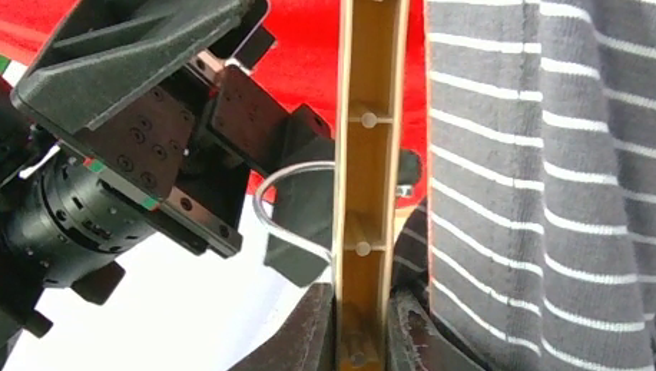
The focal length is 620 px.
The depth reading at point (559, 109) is 10 cm.
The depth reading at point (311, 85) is 49 cm.
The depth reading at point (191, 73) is 29 cm.
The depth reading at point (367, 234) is 13 cm.
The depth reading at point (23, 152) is 29 cm.
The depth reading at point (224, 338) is 77 cm.
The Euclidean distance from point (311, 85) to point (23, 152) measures 25 cm.
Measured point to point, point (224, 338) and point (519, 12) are 72 cm apart.
